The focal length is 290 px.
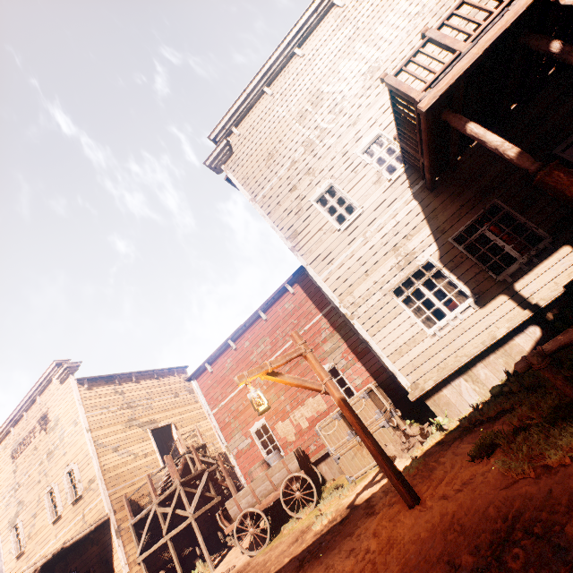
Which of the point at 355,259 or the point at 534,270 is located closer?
the point at 534,270

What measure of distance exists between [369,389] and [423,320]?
303 centimetres

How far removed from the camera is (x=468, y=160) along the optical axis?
7.50 m

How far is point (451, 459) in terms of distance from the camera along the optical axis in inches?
198

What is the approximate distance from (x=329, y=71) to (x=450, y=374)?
10.4 metres

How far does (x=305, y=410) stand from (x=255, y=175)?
9384 millimetres

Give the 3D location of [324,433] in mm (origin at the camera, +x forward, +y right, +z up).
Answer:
(8883, 1180, -4566)

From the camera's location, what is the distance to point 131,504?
45.2 feet

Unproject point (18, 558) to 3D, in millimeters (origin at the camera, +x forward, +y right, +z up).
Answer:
(15609, -14609, -14805)

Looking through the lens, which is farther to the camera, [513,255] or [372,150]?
[372,150]

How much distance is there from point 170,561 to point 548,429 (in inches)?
670

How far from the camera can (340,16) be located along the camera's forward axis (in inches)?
398

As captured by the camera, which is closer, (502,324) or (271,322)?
(502,324)

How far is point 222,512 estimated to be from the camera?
9.77 metres

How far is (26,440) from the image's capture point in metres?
17.1

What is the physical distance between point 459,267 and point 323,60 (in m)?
8.64

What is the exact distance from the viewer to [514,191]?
6.93 meters

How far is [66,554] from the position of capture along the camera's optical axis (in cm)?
1305

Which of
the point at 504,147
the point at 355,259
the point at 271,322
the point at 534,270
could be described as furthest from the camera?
the point at 271,322

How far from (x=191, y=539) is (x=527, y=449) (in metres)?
17.3

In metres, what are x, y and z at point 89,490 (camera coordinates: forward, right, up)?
(13.80, -9.51, -9.81)

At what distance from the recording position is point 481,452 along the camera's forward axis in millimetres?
4477

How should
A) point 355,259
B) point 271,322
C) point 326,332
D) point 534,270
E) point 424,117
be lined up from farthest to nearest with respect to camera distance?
1. point 271,322
2. point 326,332
3. point 355,259
4. point 534,270
5. point 424,117
